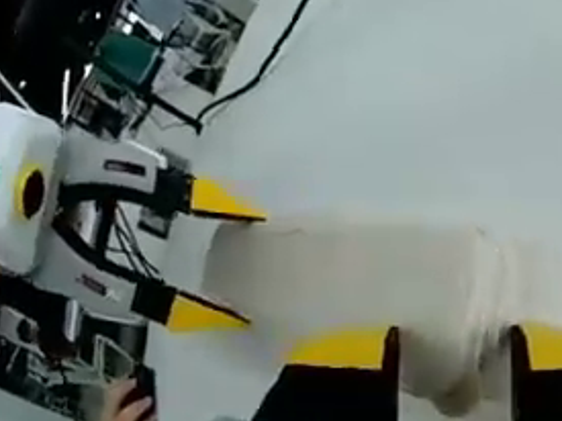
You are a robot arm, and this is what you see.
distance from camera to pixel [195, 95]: 218.6 cm.
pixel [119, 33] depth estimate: 159.8 cm.
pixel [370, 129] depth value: 24.5 cm.
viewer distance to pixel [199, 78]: 248.8 cm.
